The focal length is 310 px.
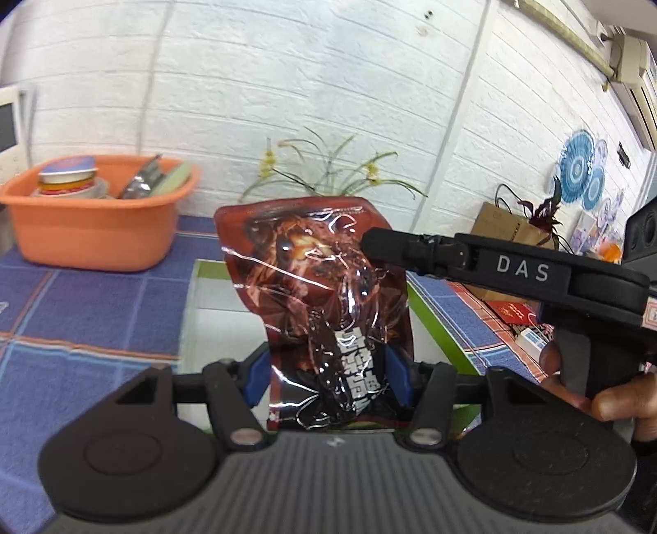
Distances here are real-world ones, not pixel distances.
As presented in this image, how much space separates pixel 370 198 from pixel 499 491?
2.220 feet

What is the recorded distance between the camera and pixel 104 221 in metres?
0.28

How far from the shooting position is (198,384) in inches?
3.41

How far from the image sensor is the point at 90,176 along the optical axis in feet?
1.08

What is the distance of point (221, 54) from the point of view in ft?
1.38

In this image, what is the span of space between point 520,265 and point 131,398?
0.431 ft

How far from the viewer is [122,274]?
342 millimetres

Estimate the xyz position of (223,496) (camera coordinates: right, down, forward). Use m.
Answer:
(-0.020, 0.039, 0.040)

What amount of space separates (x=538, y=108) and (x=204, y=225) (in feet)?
3.12

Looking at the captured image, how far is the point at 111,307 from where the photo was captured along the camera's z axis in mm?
287

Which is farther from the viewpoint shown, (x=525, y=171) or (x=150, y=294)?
(x=525, y=171)

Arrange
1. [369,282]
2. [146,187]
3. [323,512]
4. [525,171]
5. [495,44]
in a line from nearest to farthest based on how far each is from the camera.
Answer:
[323,512] → [369,282] → [146,187] → [495,44] → [525,171]

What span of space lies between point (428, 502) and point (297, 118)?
0.61 meters

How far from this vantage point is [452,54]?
1.754ft

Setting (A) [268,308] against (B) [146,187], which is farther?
(B) [146,187]

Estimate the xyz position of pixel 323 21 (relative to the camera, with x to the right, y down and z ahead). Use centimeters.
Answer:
(-2.9, -47.9, 43.7)

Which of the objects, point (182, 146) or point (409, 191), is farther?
point (409, 191)

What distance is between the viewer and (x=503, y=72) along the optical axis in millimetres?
583

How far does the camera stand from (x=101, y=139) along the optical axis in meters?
0.41

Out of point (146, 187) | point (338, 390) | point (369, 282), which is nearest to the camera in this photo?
point (338, 390)

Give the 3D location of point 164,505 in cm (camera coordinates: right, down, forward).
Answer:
(-3.0, 4.0, 3.4)

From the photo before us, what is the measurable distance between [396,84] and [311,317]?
59.7 centimetres

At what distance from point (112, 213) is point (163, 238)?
0.09 m
